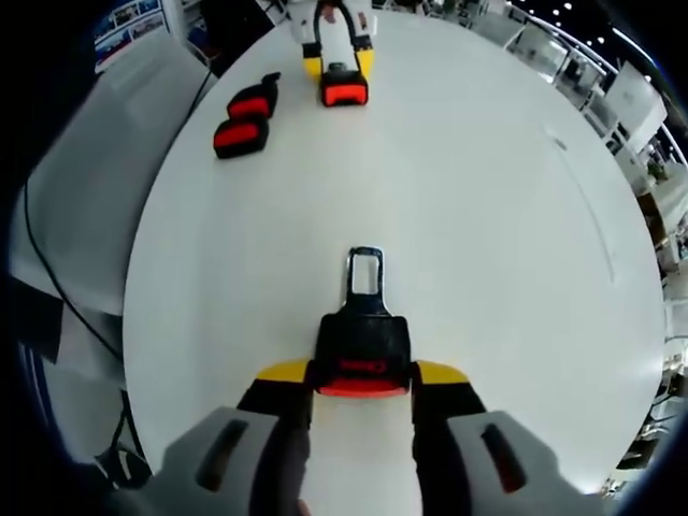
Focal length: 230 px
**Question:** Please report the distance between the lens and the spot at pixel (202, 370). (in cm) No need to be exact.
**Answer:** 12 cm.

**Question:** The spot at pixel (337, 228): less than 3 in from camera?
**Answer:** No.

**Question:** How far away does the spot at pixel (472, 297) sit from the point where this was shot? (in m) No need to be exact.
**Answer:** 0.14 m.

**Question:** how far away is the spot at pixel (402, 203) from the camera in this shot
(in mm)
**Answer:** 167 mm.

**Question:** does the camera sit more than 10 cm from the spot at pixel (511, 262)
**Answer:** Yes.

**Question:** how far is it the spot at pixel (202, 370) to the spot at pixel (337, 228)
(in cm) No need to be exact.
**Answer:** 14 cm.

